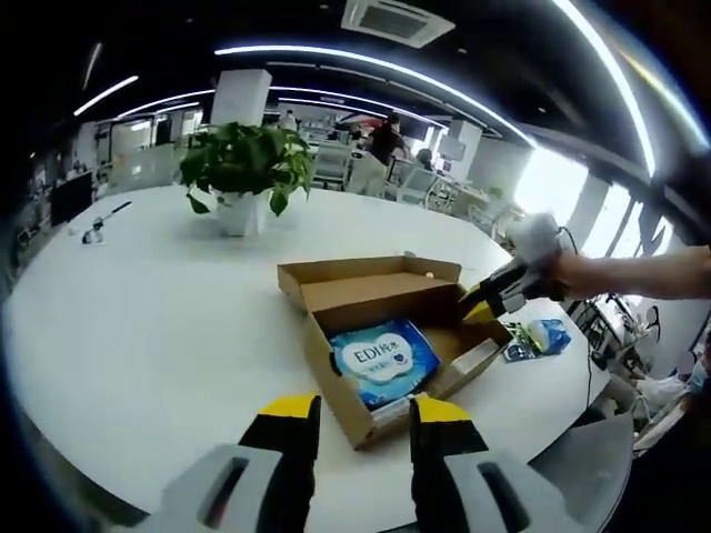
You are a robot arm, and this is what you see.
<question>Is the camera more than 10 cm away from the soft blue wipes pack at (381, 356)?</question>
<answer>Yes.</answer>
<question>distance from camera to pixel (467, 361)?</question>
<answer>29.7 cm, roughly.</answer>
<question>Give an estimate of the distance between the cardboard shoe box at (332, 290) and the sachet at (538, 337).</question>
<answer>I get 51.8 cm.</answer>
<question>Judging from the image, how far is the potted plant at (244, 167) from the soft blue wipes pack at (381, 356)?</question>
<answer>The distance is about 44.0 cm.</answer>
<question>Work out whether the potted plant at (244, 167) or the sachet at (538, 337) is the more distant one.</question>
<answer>I'd go with the sachet.</answer>
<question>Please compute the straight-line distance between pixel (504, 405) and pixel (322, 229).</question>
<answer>Around 63.4 cm.</answer>
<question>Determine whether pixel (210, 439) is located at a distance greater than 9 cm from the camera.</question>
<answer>Yes.</answer>
